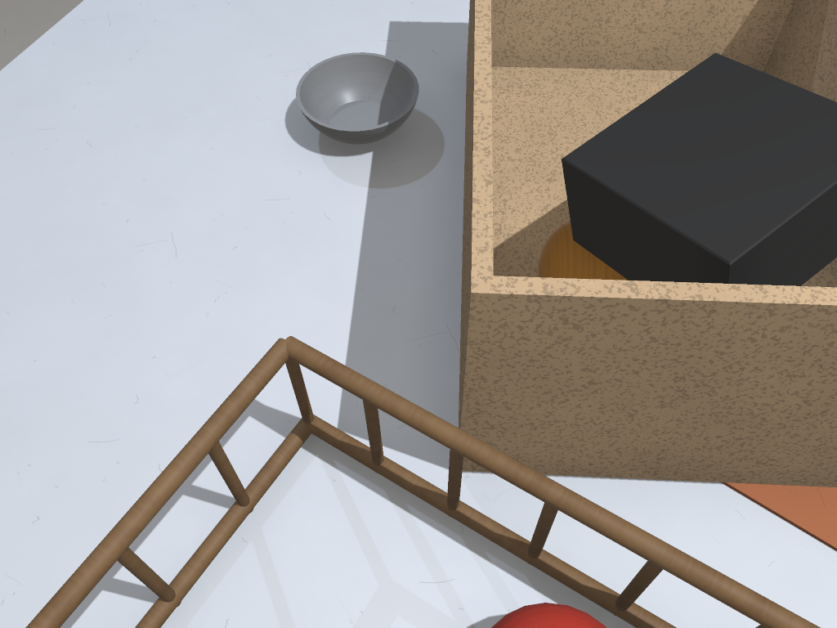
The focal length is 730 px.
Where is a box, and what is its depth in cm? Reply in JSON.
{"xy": [712, 181], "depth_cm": 34.0}
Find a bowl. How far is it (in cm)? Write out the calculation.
Position in the image: (357, 96)
Edge pixels: (297, 98), (417, 98)
Size in pixels = 417 - 297 = 120 px
True size ≈ 9.4 cm
Distance = focal length × true size / size in pixels = 730 × 9.4 / 120 = 57.2 cm
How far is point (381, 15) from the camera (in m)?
0.687
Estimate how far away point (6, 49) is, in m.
1.912
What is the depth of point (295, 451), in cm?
42.3
